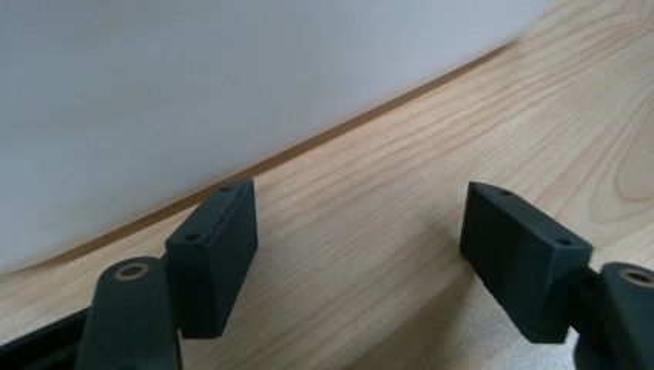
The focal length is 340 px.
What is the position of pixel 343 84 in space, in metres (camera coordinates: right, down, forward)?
(0.005, -0.031, 0.102)

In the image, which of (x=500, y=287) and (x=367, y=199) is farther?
(x=367, y=199)

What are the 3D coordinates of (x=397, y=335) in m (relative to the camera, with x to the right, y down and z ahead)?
(0.019, 0.042, 0.092)

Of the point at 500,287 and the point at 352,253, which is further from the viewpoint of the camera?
the point at 352,253

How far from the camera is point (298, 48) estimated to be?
0.271 ft

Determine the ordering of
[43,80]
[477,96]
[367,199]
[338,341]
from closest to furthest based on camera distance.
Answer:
[43,80] → [338,341] → [367,199] → [477,96]

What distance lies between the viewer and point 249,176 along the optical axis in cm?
11.7

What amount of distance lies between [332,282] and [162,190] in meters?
0.056

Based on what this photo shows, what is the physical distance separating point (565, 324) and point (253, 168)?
0.315 feet

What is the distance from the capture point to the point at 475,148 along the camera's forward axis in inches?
4.89

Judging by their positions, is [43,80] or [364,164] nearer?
[43,80]

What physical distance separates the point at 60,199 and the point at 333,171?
0.077 metres

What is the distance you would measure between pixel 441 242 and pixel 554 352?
1.58 inches

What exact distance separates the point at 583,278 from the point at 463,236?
0.040 metres

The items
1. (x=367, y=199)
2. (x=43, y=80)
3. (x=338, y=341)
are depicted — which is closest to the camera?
(x=43, y=80)

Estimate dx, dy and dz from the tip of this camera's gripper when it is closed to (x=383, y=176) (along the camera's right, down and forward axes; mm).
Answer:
(10, -11, 4)

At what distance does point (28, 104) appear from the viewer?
0.060 m

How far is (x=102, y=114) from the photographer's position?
0.069 m

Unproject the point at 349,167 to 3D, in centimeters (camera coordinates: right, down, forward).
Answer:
(0.8, -0.6, 11.9)

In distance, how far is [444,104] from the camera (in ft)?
0.443

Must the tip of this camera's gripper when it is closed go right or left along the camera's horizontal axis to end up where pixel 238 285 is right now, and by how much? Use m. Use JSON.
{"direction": "left", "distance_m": 0.031}

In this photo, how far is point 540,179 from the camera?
4.63 inches

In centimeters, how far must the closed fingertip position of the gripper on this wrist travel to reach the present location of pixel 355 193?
0.5

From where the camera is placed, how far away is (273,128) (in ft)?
0.328

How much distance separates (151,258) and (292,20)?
59 millimetres

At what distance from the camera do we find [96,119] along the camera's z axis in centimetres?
6.9

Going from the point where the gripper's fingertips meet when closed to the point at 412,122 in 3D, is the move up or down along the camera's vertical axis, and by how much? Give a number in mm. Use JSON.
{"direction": "up", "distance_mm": 32}
